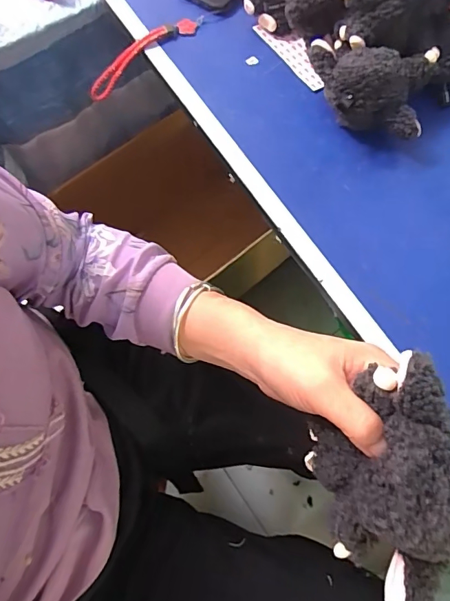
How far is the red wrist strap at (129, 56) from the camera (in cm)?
51.7
